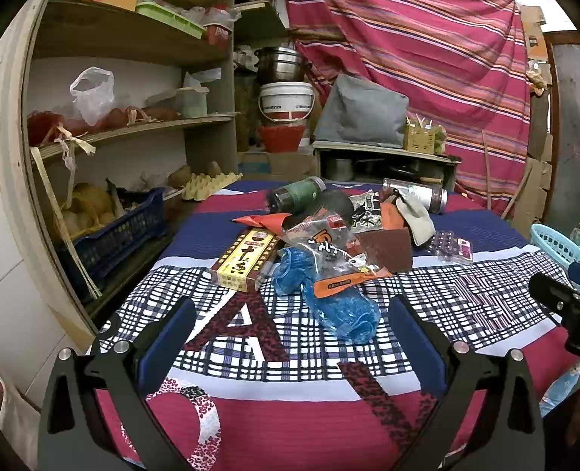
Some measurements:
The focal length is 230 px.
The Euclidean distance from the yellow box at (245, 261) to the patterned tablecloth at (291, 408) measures 0.18 m.
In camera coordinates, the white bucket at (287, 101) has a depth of 1.10 m.
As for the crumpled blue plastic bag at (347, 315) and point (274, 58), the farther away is point (274, 58).
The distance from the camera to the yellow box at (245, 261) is 0.28 m.
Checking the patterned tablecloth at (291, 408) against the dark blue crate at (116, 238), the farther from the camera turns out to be the dark blue crate.
